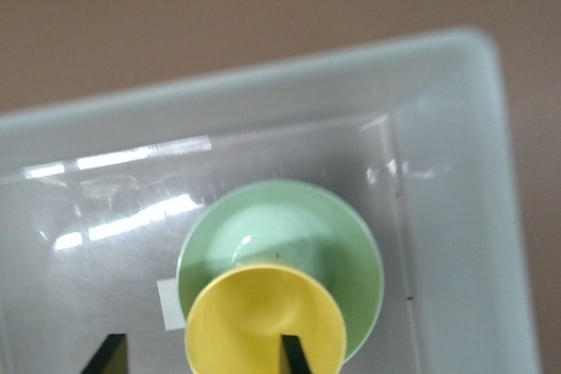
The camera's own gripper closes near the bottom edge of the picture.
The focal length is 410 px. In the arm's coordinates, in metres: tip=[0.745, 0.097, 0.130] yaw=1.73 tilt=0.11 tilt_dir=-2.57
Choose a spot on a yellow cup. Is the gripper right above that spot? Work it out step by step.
Yellow cup: at (251, 305)
Where the gripper would land: (219, 312)
Gap right in the picture ≈ 0.022 m
Gap up in the picture ≈ 0.002 m
Picture right, in the arm's axes = (cos(yaw), sin(yaw)) = (cos(1.73), sin(1.73)) = (-0.159, 0.987)
Picture up, in the arm's axes = (-sin(yaw), cos(yaw)) = (-0.987, -0.159)
Move = gap right · picture right + gap up · picture up = 0.022 · (-0.159, 0.987) + 0.002 · (-0.987, -0.159) = (-0.005, 0.021) m
New position = tip + move = (0.745, 0.097) + (-0.005, 0.021) = (0.740, 0.118) m
Length of the move = √((-0.005)² + 0.021²) = 0.022 m
Lined up (within 0.02 m)? 0.022 ≥ 0.02, so no
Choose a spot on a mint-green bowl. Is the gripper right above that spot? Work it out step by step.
Mint-green bowl: at (292, 224)
Where the gripper would land: (219, 312)
Gap right in the picture ≈ 0.051 m
Gap up in the picture ≈ 0.057 m
Picture right, in the arm's axes = (cos(yaw), sin(yaw)) = (cos(1.73), sin(1.73)) = (-0.159, 0.987)
Picture up, in the arm's axes = (-sin(yaw), cos(yaw)) = (-0.987, -0.159)
Move = gap right · picture right + gap up · picture up = 0.051 · (-0.159, 0.987) + 0.057 · (-0.987, -0.159) = (-0.064, 0.041) m
New position = tip + move = (0.745, 0.097) + (-0.064, 0.041) = (0.681, 0.138) m
Length of the move = √((-0.064)² + 0.041²) = 0.076 m
Lined up (within 0.02 m)? 0.076 ≥ 0.02, so no
